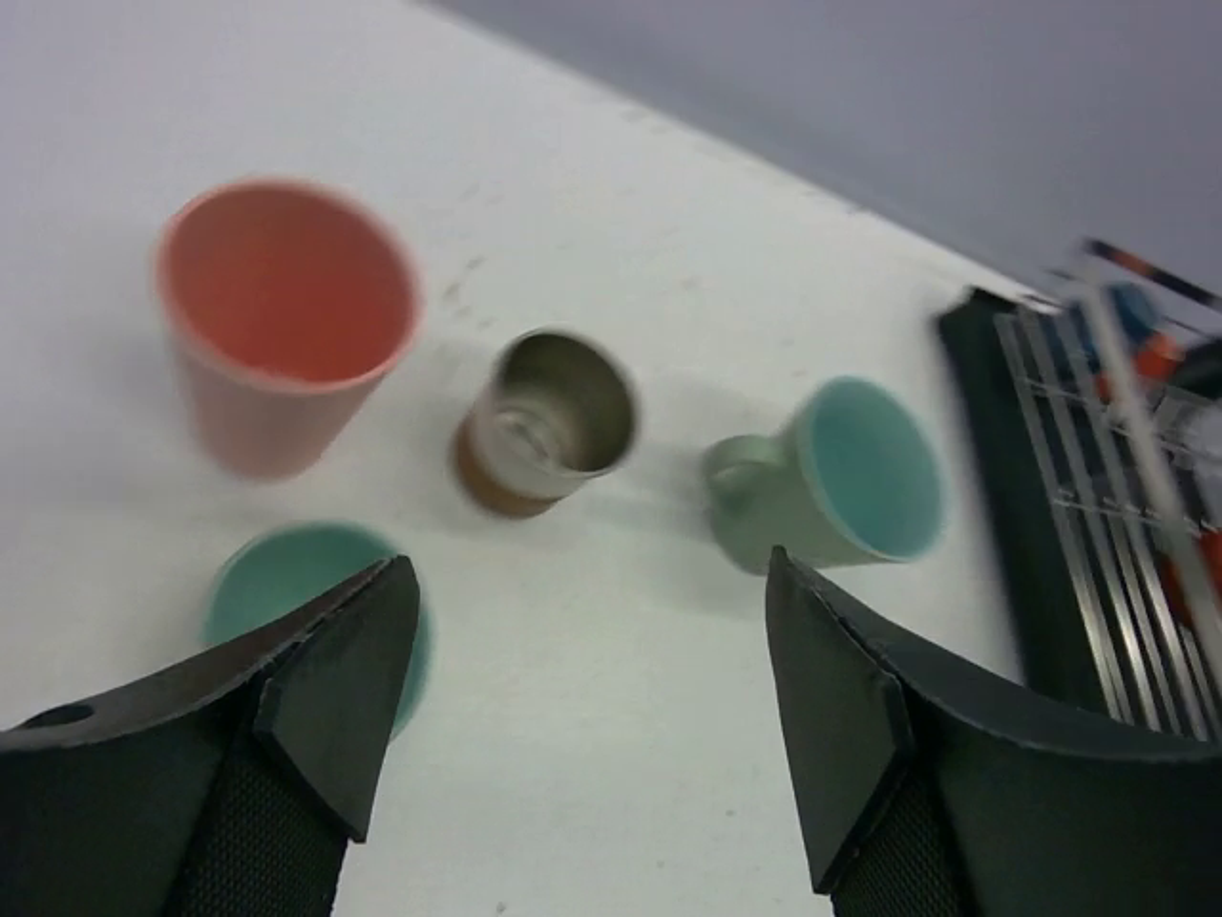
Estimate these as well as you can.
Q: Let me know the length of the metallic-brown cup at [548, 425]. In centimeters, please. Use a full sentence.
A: Based on the photo, the length of the metallic-brown cup at [548, 425] is estimated at 10.2 cm.
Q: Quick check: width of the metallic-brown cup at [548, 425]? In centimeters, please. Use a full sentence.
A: The width across the metallic-brown cup at [548, 425] works out to 7.0 cm.
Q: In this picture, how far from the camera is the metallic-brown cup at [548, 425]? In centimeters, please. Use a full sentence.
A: The distance from the camera to the metallic-brown cup at [548, 425] is 38.4 cm.
